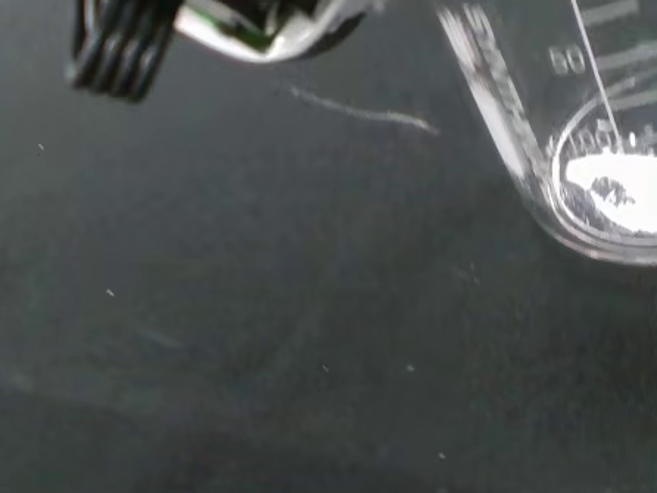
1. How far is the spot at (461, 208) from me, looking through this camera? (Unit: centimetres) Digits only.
21.5
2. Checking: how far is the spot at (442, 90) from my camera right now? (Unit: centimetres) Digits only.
24.6
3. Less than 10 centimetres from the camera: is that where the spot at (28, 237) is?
No.
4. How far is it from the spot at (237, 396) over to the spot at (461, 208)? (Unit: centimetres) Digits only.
6.9
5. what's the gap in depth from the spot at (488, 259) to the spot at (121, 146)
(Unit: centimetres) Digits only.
10.6
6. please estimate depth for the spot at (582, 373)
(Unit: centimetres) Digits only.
17.3
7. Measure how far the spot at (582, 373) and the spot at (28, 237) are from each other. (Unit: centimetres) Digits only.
19.4
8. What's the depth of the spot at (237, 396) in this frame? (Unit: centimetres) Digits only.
21.2
